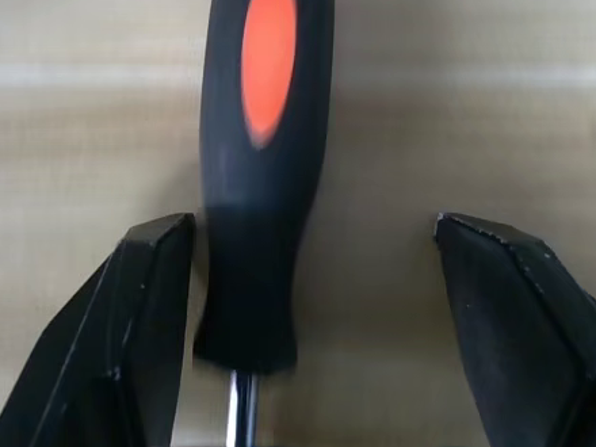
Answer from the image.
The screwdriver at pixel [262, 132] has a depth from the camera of 93 millimeters.
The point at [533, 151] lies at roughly 112 millimeters from the camera.
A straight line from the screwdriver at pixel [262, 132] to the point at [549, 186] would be 61 millimeters long.
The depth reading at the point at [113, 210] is 110 millimeters.
